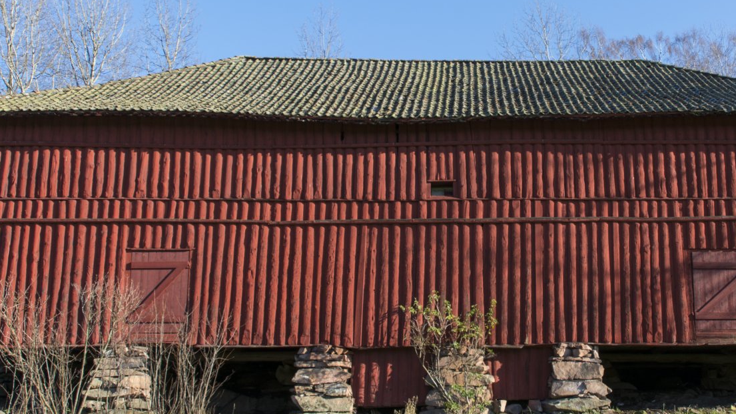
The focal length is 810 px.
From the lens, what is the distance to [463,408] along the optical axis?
577 inches

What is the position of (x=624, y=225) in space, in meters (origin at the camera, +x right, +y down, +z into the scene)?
(5.07, 0.36, 15.54)

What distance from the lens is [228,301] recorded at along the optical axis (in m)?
16.0

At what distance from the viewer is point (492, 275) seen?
1559 centimetres

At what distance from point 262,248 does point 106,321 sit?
124 inches

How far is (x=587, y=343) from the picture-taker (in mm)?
15098

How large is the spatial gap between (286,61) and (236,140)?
231 inches

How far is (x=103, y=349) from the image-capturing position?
49.3ft

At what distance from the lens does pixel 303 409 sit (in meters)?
15.3

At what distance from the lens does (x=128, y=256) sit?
53.7 ft

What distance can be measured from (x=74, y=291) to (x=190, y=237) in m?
2.36

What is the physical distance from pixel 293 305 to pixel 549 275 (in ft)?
16.4

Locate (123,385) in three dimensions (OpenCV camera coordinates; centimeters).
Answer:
(-441, 327, 1551)

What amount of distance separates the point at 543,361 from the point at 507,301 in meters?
1.35

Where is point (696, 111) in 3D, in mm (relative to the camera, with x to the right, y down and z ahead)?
(6525, -1912, 15460)

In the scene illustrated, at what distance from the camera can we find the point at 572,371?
14.9 meters

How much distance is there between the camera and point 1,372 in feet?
58.3

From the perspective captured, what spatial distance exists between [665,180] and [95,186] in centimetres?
1133
